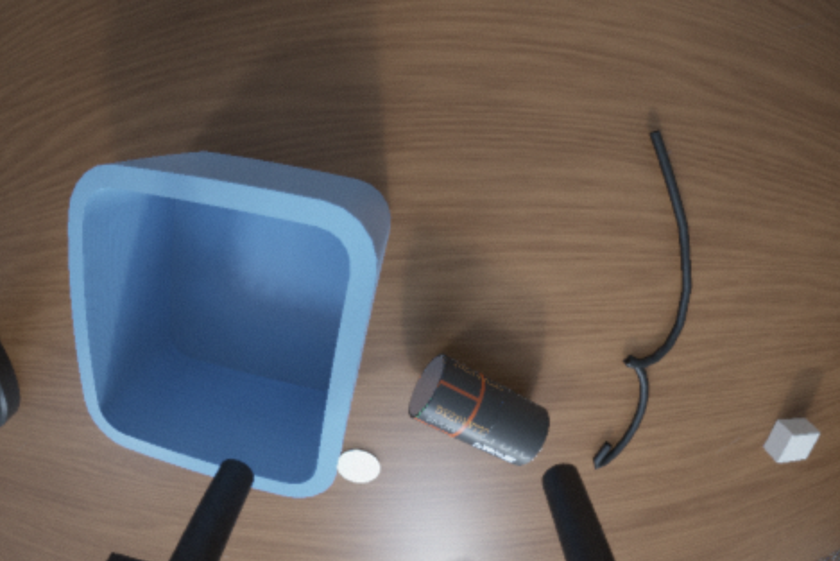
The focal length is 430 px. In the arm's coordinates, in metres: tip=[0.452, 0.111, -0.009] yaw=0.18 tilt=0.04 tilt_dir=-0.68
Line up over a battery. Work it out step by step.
Battery: pixel (479, 411)
Where the gripper would land: (401, 355)
Error right in the picture ≈ 0.035 m
Error up in the picture ≈ -0.011 m
Picture right, in the arm's axes = (cos(yaw), sin(yaw)) = (cos(0.18), sin(0.18)) = (0.984, 0.179)
Picture up, in the arm's axes = (-sin(yaw), cos(yaw)) = (-0.179, 0.984)
Move = error right × picture right + error up × picture up = 0.035 × (0.984, 0.179) + (-0.011) × (-0.179, 0.984) = (0.036, -0.005) m
Goal = tip + move = (0.452, 0.111) + (0.036, -0.005) = (0.488, 0.106) m
Length of the move = √(0.036² + (-0.005)²) = 0.036 m
Lined up to begin with (within 0.02 m)? 0.036 ≥ 0.02, so no
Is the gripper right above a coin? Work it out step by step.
Coin: pixel (359, 465)
Where the gripper would land: (401, 355)
Error right in the picture ≈ -0.026 m
Error up in the picture ≈ -0.069 m
Picture right, in the arm's axes = (cos(yaw), sin(yaw)) = (cos(0.18), sin(0.18)) = (0.984, 0.179)
Picture up, in the arm's axes = (-sin(yaw), cos(yaw)) = (-0.179, 0.984)
Move = error right × picture right + error up × picture up = -0.026 × (0.984, 0.179) + (-0.069) × (-0.179, 0.984) = (-0.013, -0.073) m
Goal = tip + move = (0.452, 0.111) + (-0.013, -0.073) = (0.439, 0.038) m
Length of the move = √((-0.013)² + (-0.073)²) = 0.074 m
Lined up (within 0.02 m)? 0.074 ≥ 0.02, so no
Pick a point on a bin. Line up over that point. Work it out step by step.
Bin: pixel (224, 310)
Where the gripper would land: (401, 355)
Error right in the picture ≈ -0.085 m
Error up in the picture ≈ 0.025 m
Picture right, in the arm's axes = (cos(yaw), sin(yaw)) = (cos(0.18), sin(0.18)) = (0.984, 0.179)
Picture up, in the arm's axes = (-sin(yaw), cos(yaw)) = (-0.179, 0.984)
Move = error right × picture right + error up × picture up = -0.085 × (0.984, 0.179) + 0.025 × (-0.179, 0.984) = (-0.088, 0.009) m
Goal = tip + move = (0.452, 0.111) + (-0.088, 0.009) = (0.364, 0.120) m
Length of the move = √((-0.088)² + 0.009²) = 0.088 m
Lined up to begin with (within 0.02 m)? 0.088 ≥ 0.02, so no
